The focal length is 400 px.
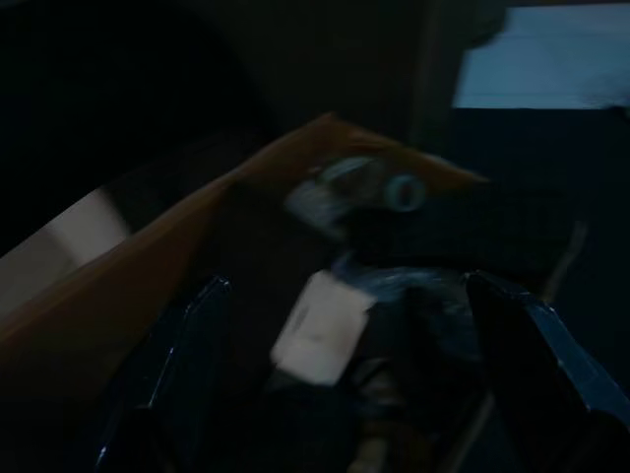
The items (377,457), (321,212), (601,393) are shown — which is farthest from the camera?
(321,212)

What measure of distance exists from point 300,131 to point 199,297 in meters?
0.42

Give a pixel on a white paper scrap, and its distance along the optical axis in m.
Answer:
(321,323), 0.338 m

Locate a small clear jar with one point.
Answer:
(379, 189)

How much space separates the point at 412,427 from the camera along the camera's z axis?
309mm

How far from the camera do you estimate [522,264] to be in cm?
37.0

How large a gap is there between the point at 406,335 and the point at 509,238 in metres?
0.15

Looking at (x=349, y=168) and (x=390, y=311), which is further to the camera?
(x=349, y=168)

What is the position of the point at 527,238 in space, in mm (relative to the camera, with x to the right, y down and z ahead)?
(199, 4, 379)

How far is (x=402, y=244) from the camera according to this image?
16.28 inches

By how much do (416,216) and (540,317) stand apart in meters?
0.35

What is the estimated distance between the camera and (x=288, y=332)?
0.35 metres

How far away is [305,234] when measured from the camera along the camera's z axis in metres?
0.36

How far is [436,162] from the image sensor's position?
456 mm

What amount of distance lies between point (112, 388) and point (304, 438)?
266 mm

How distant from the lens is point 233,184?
41.2 cm

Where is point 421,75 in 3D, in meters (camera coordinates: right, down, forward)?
(0.148, -0.226, 0.567)

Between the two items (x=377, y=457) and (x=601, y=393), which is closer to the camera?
(x=601, y=393)

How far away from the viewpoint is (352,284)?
0.35 meters
